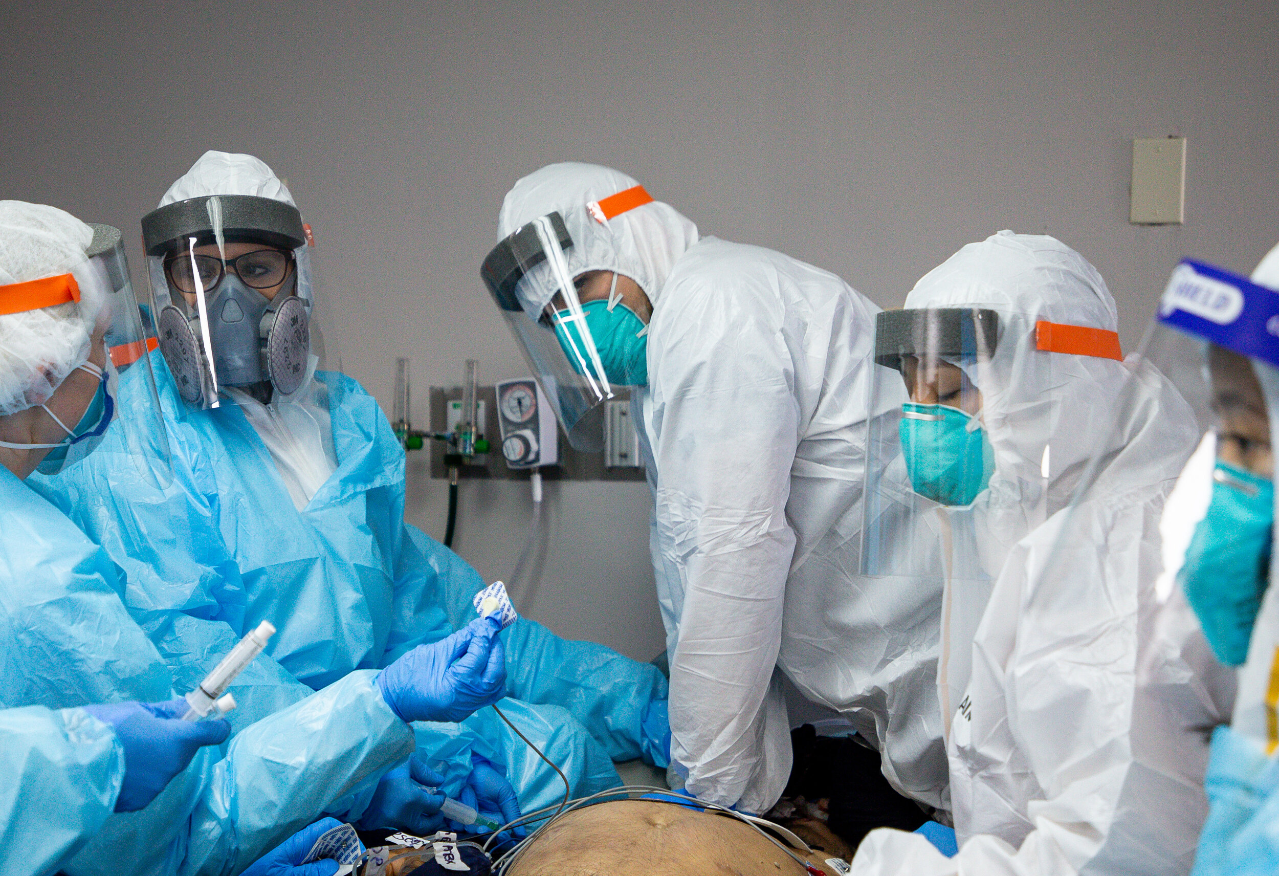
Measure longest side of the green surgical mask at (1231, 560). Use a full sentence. The longest side of the green surgical mask at (1231, 560) is approximately 0.12 meters.
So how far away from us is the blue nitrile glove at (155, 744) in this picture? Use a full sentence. The camera's distance to the blue nitrile glove at (155, 744) comes out to 1.04 meters.
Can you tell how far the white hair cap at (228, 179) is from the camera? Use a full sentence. The white hair cap at (228, 179) appears at a camera distance of 1.54 meters.
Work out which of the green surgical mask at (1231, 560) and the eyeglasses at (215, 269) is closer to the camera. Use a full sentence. Looking at the green surgical mask at (1231, 560) and the eyeglasses at (215, 269), what sits nearer the lens is the green surgical mask.
